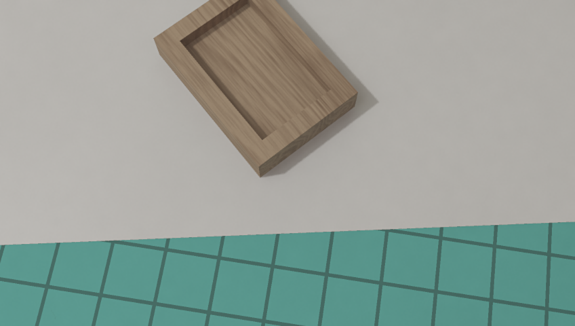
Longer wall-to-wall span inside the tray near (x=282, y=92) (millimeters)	63
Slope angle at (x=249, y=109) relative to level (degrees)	0
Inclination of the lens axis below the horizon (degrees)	72
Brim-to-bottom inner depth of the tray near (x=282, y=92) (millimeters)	8
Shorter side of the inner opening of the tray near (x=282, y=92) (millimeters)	40
